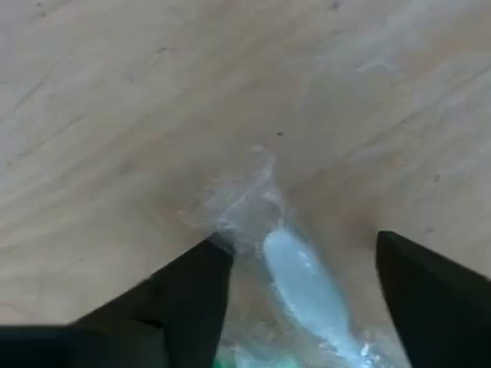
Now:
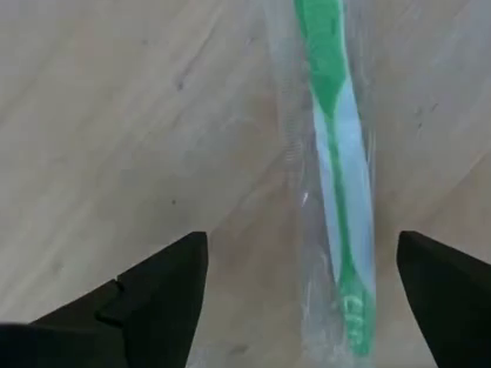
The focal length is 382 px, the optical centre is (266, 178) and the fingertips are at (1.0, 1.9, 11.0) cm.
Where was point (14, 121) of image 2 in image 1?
out of view
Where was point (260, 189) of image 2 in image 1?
[372, 149]
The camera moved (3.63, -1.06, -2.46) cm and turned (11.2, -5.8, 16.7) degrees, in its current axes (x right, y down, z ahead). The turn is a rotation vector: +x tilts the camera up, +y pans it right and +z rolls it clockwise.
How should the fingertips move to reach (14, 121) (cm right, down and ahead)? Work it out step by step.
In image 1: out of view, so can't triangulate
Depth by eye ≈ 10.9 cm
Right of the camera = (x - centre x) * depth / focal length = (14 - 266) * 10.9 / 382 = -7.2 cm
Down from the camera = (y - centre y) * depth / focal length = (121 - 178) * 10.9 / 382 = -1.6 cm
From the fingertips = (right, down, depth) - fingertips = (-7.2, -1.6, 10.9) - (1.0, 1.9, 11.0) = (-8.2, -3.5, -0.1) cm
Between the fingers? no
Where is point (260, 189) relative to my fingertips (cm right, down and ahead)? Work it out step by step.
In image 1: (372, 149)
Lens distortion: small
Corrected for the turn = (372, 149) rotated by (-11.2, 5.8, -16.7) degrees = (412, 187)
Parallax in x = 412 - 260 = 152 px
Pixels from centre = 412 - 266 = 146 px
Depth = (focal length * move right - pixels from centre * move ahead) / parallax = (382 * 3.63 - 146 * (-2.46)) / 152 = (1386.66 - (-359.16)) / 152 = 1745.82 / 152 = 11.5 cm
Right of the camera = (x - centre x) * depth / focal length = (260 - 266) * 11.5 / 382 = -0.2 cm
Down from the camera = (y - centre y) * depth / focal length = (189 - 178) * 11.5 / 382 = 0.3 cm
From the fingertips = (right, down, depth) - fingertips = (-0.2, 0.3, 11.5) - (1.0, 1.9, 11.0) = (-1.2, -1.6, 0.5) cm
Between the fingers? maybe
